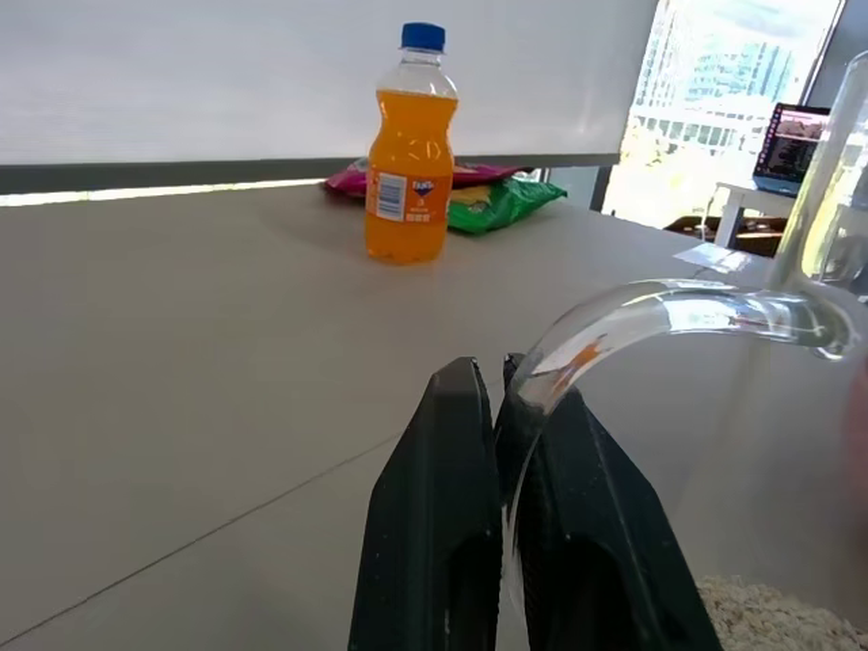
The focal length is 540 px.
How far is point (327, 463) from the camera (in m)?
0.197
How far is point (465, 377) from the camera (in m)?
0.080
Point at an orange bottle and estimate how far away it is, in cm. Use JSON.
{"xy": [411, 162], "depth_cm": 37.4}
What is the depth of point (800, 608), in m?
0.147
